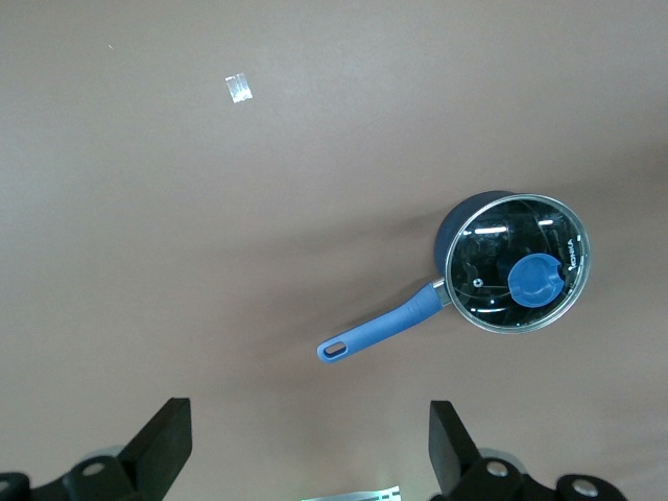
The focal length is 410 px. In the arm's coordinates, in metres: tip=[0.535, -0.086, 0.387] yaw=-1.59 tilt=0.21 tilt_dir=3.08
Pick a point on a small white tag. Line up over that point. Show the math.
Small white tag: at (240, 91)
Going straight down, the gripper lands at: (331, 216)
Offset right in the picture ≈ -0.108 m
Offset up in the picture ≈ 0.159 m
Picture right, in the arm's axes = (cos(yaw), sin(yaw)) = (cos(-1.59), sin(-1.59)) = (-0.019, -1.000)
Picture up, in the arm's axes = (-sin(yaw), cos(yaw)) = (1.000, -0.019)
Move = offset right × picture right + offset up × picture up = -0.108 × (-0.019, -1.000) + 0.159 × (1.000, -0.019) = (0.161, 0.105) m
New position = tip + move = (0.535, -0.086) + (0.161, 0.105) = (0.696, 0.019) m
Length of the move = √(0.161² + 0.105²) = 0.192 m
Lined up already (within 0.02 m)? 0.192 ≥ 0.02, so no
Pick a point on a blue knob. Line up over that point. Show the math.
Blue knob: at (534, 281)
Going straight down, the gripper lands at: (331, 216)
Offset right in the picture ≈ 0.218 m
Offset up in the picture ≈ -0.049 m
Picture right, in the arm's axes = (cos(yaw), sin(yaw)) = (cos(-1.59), sin(-1.59)) = (-0.019, -1.000)
Picture up, in the arm's axes = (-sin(yaw), cos(yaw)) = (1.000, -0.019)
Move = offset right × picture right + offset up × picture up = 0.218 × (-0.019, -1.000) + (-0.049) × (1.000, -0.019) = (-0.053, -0.217) m
New position = tip + move = (0.535, -0.086) + (-0.053, -0.217) = (0.482, -0.303) m
Length of the move = √((-0.053)² + (-0.217)²) = 0.223 m
Lined up already (within 0.02 m)? 0.223 ≥ 0.02, so no
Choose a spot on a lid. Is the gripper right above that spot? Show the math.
Lid: at (518, 258)
Going straight down, the gripper lands at: (331, 216)
Offset right in the picture ≈ 0.211 m
Offset up in the picture ≈ -0.032 m
Picture right, in the arm's axes = (cos(yaw), sin(yaw)) = (cos(-1.59), sin(-1.59)) = (-0.019, -1.000)
Picture up, in the arm's axes = (-sin(yaw), cos(yaw)) = (1.000, -0.019)
Move = offset right × picture right + offset up × picture up = 0.211 × (-0.019, -1.000) + (-0.032) × (1.000, -0.019) = (-0.036, -0.210) m
New position = tip + move = (0.535, -0.086) + (-0.036, -0.210) = (0.499, -0.296) m
Length of the move = √((-0.036)² + (-0.210)²) = 0.213 m
Lined up (within 0.02 m)? 0.213 ≥ 0.02, so no
